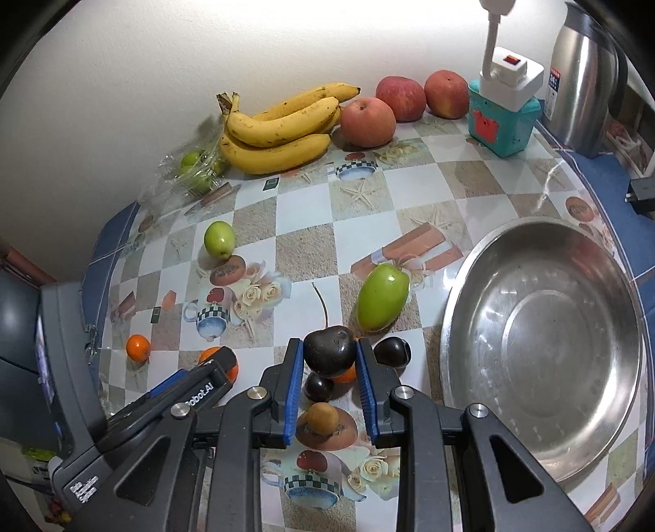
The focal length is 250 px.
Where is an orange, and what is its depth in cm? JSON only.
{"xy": [137, 348], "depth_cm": 24.7}
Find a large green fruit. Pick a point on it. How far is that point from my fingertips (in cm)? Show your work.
Where the fingertips would meet: pixel (328, 350), depth: about 12.9 cm
Large green fruit: pixel (385, 289), depth: about 18.3 cm
Ahead = object depth - fingertip depth = 18.3 - 12.9 = 5.4 cm
Right of the fingertips: about 4.3 cm
Down from the fingertips: about -3.1 cm
Straight-line distance = sqrt(ahead^2 + right^2 + down^2) = sqrt(5.4^2 + 4.3^2 + (-3.1)^2) = 7.6 cm
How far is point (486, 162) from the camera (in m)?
0.24
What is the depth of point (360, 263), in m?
0.24
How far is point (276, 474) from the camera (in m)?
0.17
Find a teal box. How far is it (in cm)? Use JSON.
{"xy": [506, 131], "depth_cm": 20.0}
